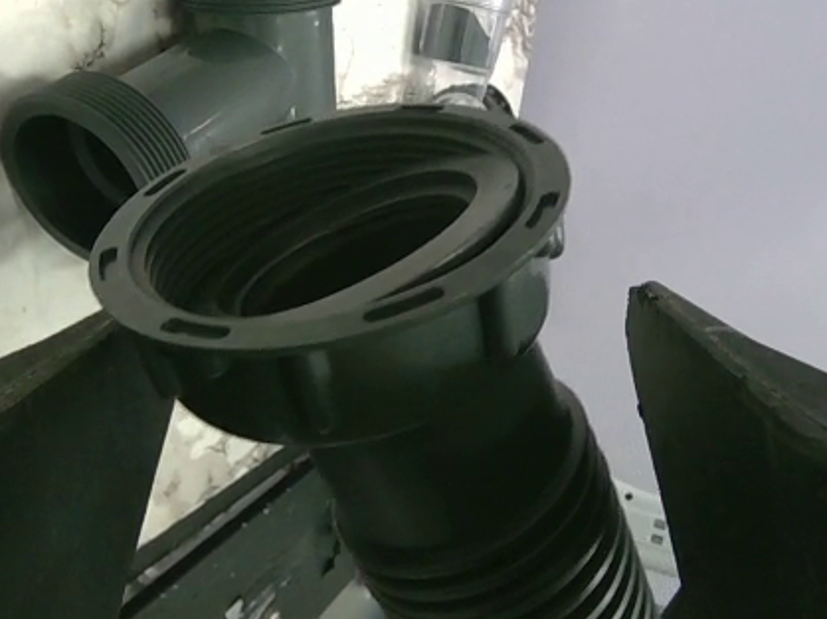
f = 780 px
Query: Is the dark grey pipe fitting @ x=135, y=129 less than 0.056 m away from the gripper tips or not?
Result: No
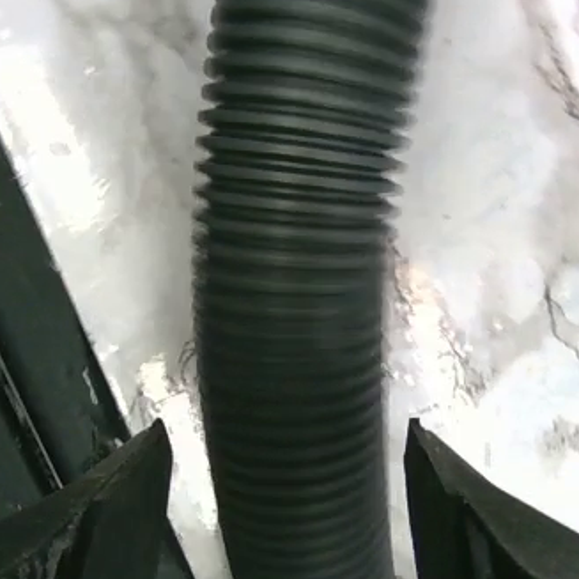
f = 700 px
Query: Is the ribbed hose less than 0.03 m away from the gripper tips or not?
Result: No
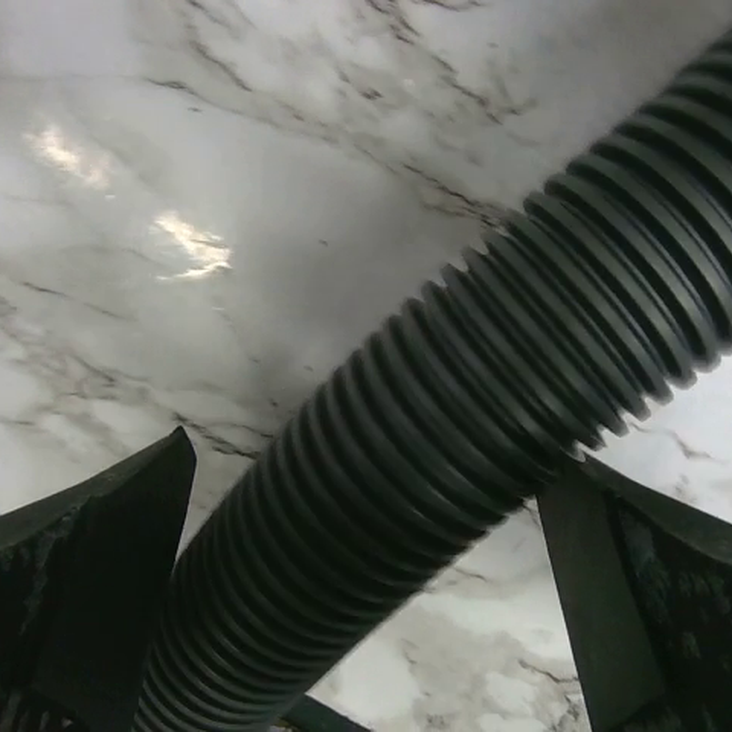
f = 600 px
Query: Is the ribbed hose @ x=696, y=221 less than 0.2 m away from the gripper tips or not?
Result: Yes
